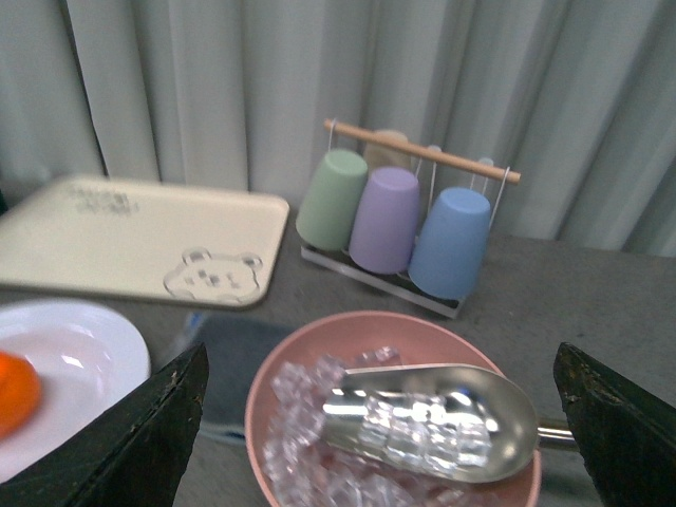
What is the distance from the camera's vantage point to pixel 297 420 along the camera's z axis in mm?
311

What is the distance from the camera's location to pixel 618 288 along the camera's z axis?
617 millimetres

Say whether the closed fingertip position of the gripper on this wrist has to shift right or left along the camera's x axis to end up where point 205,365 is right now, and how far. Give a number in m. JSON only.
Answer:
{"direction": "left", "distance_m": 0.039}

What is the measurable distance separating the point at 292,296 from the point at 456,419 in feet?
0.924

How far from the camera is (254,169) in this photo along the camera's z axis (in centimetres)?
69.9

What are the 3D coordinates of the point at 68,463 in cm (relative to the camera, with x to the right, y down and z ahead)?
(-4.1, 3.1, 6.3)

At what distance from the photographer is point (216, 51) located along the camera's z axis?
0.559 meters

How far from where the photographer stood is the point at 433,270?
0.461 metres

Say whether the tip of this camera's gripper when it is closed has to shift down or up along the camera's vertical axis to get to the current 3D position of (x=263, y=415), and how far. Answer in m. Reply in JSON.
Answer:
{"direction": "down", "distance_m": 0.092}

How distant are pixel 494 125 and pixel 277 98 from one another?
0.325m

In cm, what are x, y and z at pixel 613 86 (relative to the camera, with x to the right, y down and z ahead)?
(37.7, -23.7, 57.1)

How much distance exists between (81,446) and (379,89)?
63.9 cm

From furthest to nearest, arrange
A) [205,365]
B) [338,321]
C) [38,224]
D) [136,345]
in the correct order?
[38,224] > [136,345] > [338,321] > [205,365]

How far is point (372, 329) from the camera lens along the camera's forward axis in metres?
0.377

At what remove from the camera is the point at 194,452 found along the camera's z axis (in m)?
0.352

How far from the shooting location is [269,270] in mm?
558

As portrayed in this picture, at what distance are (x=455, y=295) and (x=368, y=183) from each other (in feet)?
0.523

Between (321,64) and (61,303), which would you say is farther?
(321,64)

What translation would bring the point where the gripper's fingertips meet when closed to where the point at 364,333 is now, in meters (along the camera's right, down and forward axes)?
(0.016, 0.044, 0.277)

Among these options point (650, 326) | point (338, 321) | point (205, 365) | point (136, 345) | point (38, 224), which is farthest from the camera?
point (38, 224)

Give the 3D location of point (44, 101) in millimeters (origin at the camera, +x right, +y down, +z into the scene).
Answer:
(-438, -234, 621)

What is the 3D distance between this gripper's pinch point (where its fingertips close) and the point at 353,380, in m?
0.234

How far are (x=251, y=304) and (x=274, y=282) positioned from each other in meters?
0.052

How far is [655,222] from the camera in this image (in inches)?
27.29

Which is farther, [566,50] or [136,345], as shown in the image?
[566,50]

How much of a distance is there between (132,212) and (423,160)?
444mm

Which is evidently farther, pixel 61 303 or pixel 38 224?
pixel 38 224
